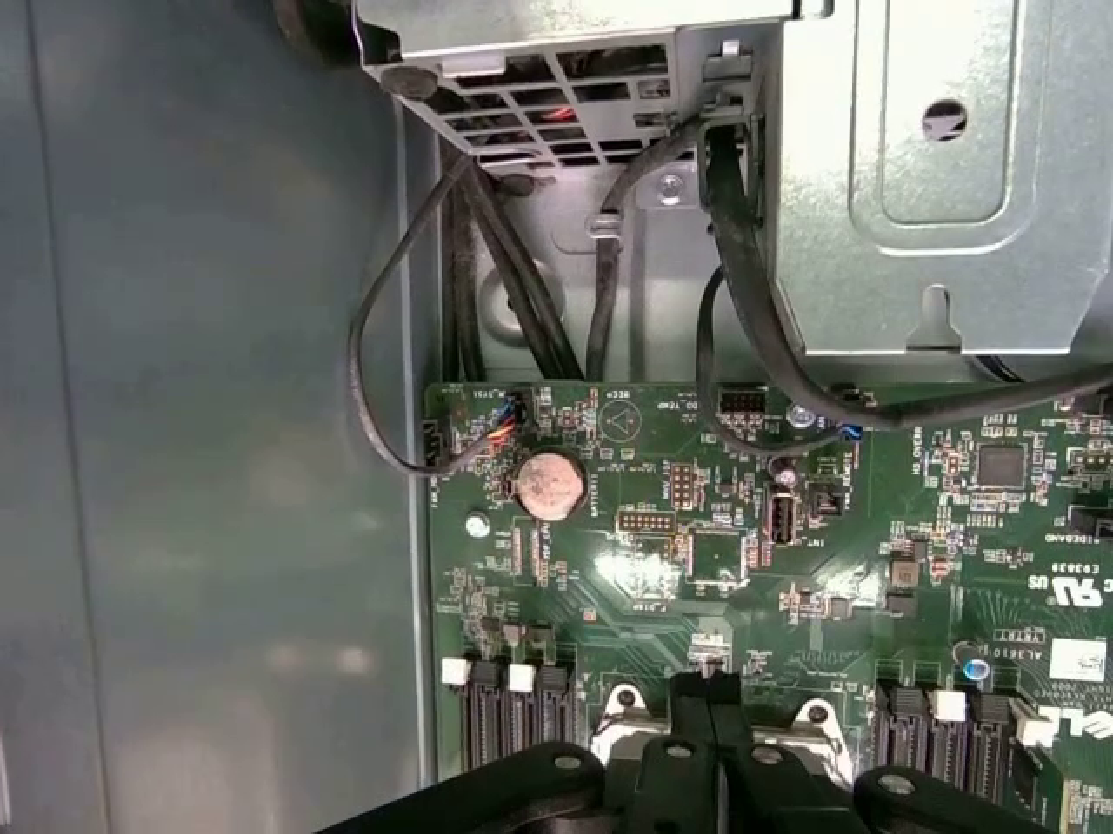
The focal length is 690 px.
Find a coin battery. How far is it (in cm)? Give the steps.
Position in the image: (548, 485)
Edge pixels: (526, 460), (574, 508)
Apparent span = √((574 - 526)² + (508 - 460)²) = 68 px
Physical span ≈ 1.9 cm
Distance = focal length × physical span / apparent span = 690 × 1.9 / 68 = 19.3 cm
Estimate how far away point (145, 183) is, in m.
0.105
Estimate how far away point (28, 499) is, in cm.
8.7
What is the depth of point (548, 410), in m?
0.202
